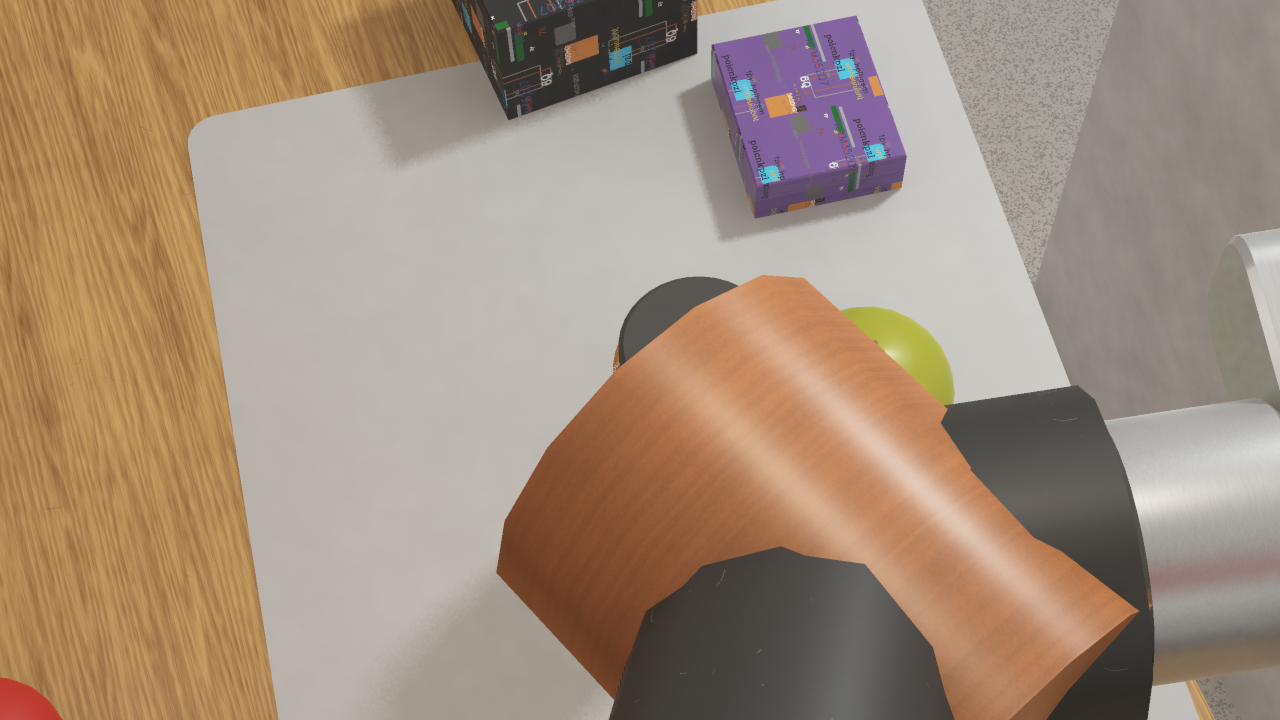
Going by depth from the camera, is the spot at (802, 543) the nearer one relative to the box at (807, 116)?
Yes.
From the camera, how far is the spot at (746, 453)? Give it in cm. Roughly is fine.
45 centimetres.
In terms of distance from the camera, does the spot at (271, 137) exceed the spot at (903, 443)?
Yes.
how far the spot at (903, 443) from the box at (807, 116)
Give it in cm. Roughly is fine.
50 centimetres.
